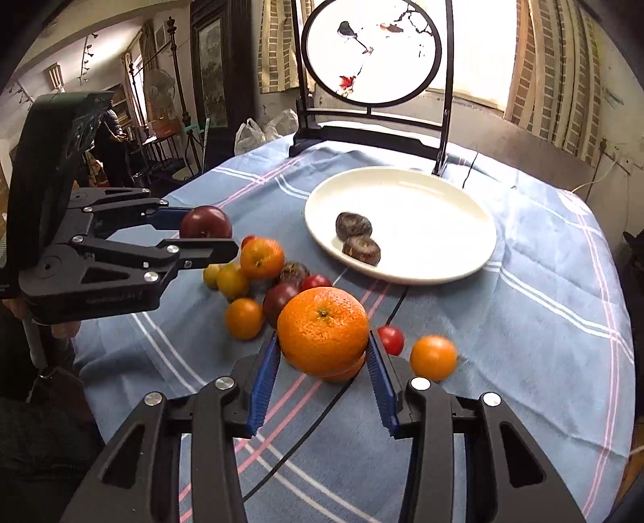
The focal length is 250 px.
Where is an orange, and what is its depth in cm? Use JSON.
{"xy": [323, 326], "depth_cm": 10.2}
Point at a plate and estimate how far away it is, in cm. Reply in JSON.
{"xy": [432, 233], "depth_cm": 30.5}
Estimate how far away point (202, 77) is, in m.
1.22
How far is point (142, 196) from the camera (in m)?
0.15
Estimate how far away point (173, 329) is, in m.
0.23
